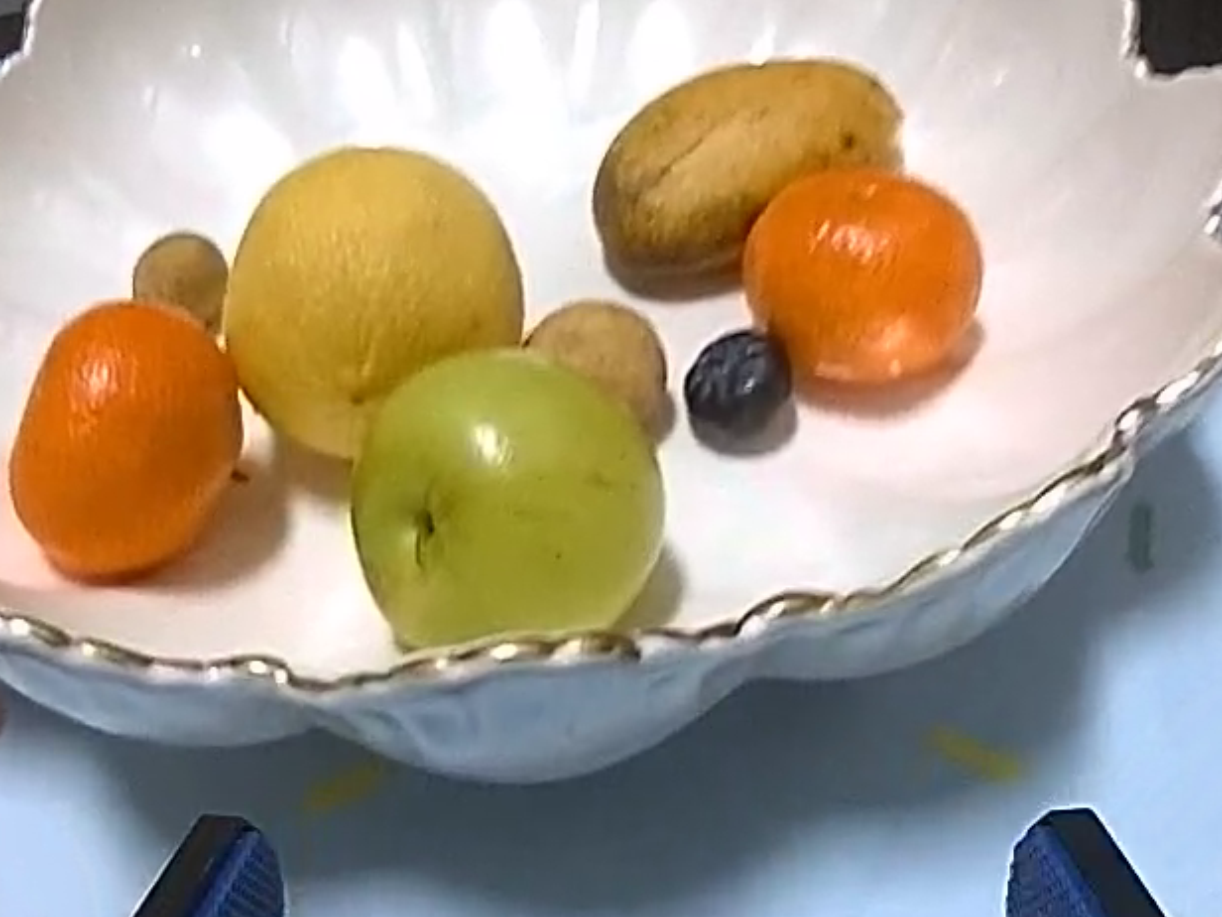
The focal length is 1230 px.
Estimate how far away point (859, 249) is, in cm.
21.8
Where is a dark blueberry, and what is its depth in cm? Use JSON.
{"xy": [736, 384], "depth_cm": 22.1}
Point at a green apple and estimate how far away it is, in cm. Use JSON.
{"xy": [500, 497], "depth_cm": 16.8}
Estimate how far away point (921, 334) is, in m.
0.219
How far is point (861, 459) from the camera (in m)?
0.226
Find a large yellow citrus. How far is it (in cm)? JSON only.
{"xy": [371, 292], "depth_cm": 19.4}
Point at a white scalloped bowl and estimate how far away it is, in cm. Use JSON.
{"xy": [308, 88], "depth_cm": 30.8}
